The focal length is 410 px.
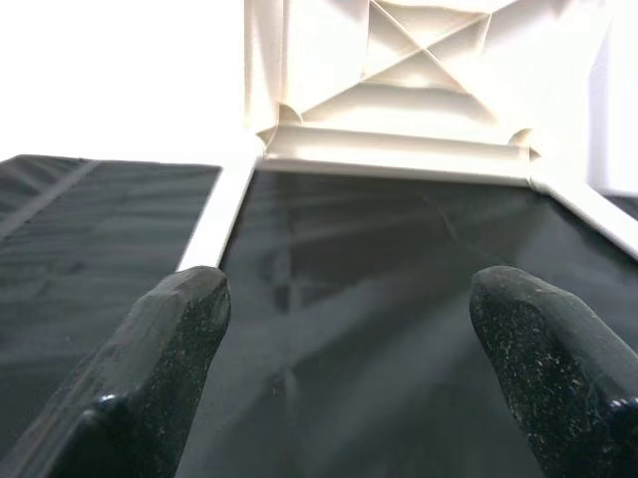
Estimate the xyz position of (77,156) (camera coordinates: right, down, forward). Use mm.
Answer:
(-325, -105, 537)

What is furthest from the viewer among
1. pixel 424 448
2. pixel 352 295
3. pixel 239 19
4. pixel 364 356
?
pixel 239 19

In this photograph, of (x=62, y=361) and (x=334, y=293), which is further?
(x=334, y=293)

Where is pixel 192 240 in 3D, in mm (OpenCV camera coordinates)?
(-116, 4, 363)

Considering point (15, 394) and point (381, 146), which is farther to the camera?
point (381, 146)

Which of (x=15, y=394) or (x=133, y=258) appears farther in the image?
(x=133, y=258)

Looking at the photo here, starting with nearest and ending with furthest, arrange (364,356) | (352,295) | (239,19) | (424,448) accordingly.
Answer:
(424,448)
(364,356)
(352,295)
(239,19)

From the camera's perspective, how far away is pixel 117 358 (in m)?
0.062

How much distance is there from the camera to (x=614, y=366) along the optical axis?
60 mm

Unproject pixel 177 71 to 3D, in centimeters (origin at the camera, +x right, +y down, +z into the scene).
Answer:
(-18.7, -21.3, 52.5)

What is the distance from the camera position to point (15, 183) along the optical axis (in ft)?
1.445

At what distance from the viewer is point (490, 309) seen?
3.53 inches

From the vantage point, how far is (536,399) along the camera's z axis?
0.242 feet

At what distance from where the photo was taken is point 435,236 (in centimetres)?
44.0

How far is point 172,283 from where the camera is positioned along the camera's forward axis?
0.278 feet

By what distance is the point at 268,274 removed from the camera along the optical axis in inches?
13.48

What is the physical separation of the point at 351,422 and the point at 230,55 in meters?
0.466

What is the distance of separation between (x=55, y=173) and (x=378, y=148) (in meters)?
0.407

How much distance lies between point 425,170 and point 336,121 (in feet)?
0.477

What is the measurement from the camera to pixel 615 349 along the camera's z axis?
0.063 m

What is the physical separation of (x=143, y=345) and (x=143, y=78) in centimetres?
55.2

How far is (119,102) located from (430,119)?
420mm

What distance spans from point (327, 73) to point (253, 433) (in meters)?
0.454
